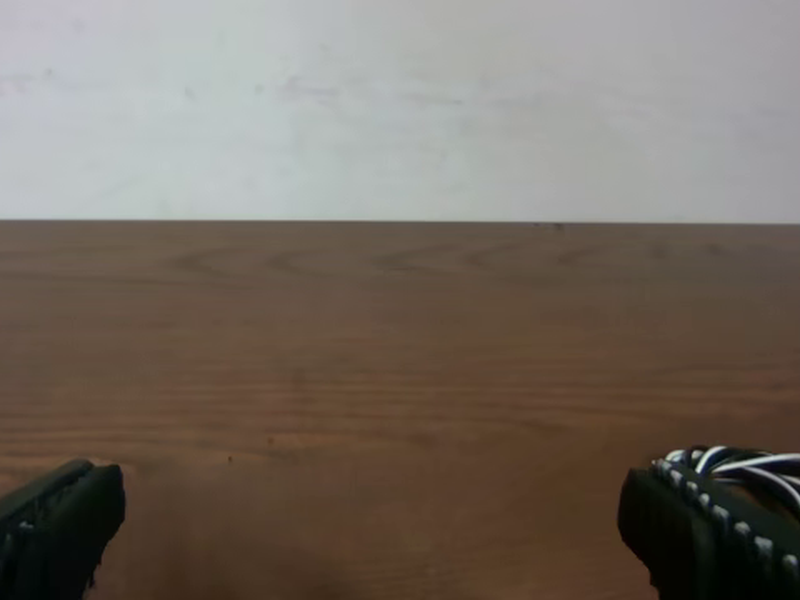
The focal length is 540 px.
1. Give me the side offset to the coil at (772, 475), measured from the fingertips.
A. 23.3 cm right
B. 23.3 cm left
A
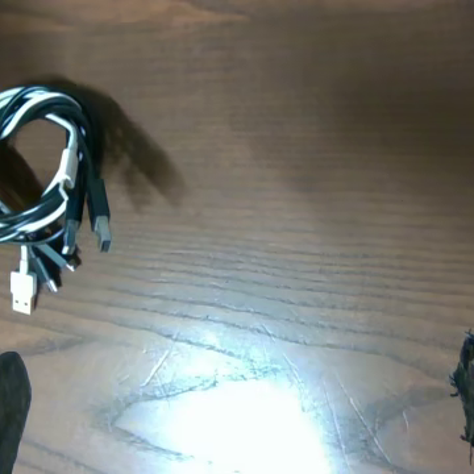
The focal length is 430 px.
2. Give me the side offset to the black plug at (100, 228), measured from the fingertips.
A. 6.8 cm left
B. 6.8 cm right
A
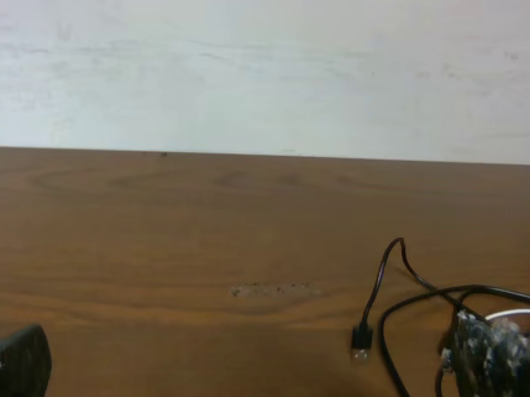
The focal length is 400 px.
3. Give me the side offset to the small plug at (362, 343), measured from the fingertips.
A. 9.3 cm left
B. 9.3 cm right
B
